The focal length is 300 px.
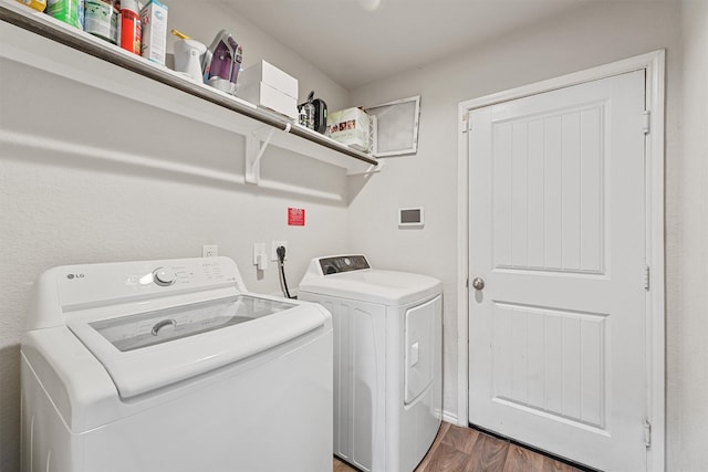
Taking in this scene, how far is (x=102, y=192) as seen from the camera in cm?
117

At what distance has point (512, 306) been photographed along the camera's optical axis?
1.81 meters

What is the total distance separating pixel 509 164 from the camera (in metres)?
1.83

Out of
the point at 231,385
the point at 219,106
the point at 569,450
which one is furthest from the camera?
the point at 569,450

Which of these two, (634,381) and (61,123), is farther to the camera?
(634,381)

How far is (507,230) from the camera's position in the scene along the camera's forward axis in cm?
183

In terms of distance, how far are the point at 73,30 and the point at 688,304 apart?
245 centimetres

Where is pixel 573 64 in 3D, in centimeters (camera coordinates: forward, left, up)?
(167, -121, 94)

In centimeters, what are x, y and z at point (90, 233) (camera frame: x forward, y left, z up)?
(114, 99, 1)

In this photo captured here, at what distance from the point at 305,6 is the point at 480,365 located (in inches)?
91.7

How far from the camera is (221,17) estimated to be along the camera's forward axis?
62.7 inches

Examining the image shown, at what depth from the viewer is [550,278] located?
1704 mm

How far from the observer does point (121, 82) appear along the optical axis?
115 centimetres

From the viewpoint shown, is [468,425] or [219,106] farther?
[468,425]

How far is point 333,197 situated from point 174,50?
131cm

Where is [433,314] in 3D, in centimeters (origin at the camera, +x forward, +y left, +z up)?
(177, -46, -46)

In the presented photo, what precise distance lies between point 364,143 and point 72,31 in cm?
156

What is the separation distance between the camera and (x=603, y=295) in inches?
61.8

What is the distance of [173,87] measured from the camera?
118 cm

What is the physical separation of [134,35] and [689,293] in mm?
2408

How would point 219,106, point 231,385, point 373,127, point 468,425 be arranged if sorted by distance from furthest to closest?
point 373,127
point 468,425
point 219,106
point 231,385

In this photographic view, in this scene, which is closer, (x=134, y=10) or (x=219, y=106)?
(x=134, y=10)

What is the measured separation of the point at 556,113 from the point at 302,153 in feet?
4.98
